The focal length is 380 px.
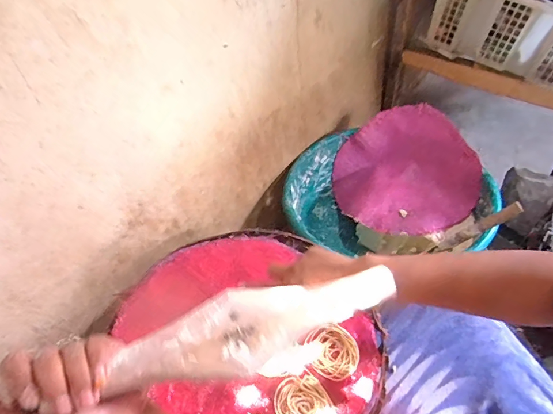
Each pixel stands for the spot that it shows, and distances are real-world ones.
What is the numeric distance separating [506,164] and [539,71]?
1.083ft

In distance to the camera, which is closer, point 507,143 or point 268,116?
point 268,116

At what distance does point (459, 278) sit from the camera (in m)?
0.43

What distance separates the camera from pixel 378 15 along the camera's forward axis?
0.93 meters

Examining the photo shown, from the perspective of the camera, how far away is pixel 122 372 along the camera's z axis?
28.6cm

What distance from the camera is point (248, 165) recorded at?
800 millimetres

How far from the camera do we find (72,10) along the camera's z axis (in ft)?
1.40

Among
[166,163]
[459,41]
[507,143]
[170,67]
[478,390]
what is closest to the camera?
[478,390]

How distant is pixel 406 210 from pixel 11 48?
749 mm

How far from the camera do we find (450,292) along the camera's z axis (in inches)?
17.16

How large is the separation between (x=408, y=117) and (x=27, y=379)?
87.8 centimetres

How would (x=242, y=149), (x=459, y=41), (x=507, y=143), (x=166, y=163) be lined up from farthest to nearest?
(x=507, y=143) > (x=459, y=41) > (x=242, y=149) > (x=166, y=163)

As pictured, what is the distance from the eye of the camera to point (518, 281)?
16.12 inches

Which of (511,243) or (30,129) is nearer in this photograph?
(30,129)

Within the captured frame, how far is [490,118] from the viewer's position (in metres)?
1.18

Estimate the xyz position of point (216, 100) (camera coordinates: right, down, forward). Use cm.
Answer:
(-10.1, -18.0, 65.3)

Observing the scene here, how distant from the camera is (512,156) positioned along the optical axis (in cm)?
109.0

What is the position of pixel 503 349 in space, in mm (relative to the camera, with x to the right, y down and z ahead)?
(308, 195, 523)

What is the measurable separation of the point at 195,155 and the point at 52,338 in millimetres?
357

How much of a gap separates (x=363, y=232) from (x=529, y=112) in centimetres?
71.2

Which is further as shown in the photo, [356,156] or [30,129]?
[356,156]

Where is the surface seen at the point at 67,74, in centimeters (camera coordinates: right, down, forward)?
(-24.4, -15.5, 44.8)

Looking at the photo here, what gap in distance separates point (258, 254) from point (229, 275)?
5.9 centimetres
